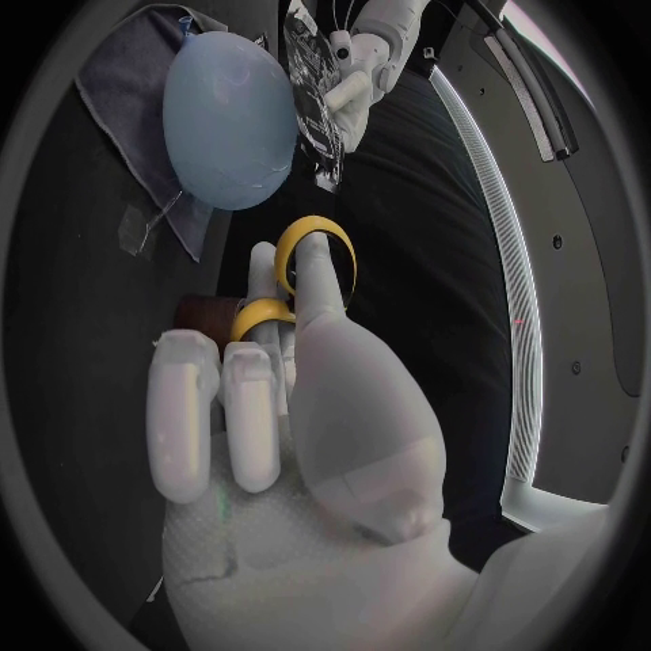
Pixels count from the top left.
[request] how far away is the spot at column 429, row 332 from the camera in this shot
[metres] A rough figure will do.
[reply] 0.79 m.
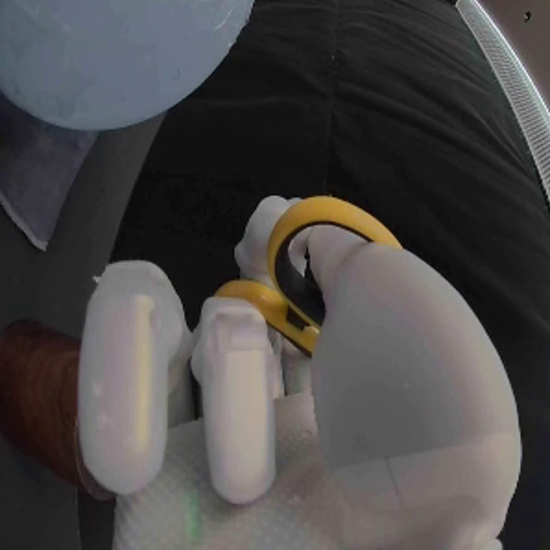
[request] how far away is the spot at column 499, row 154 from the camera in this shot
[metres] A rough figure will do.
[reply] 0.85 m.
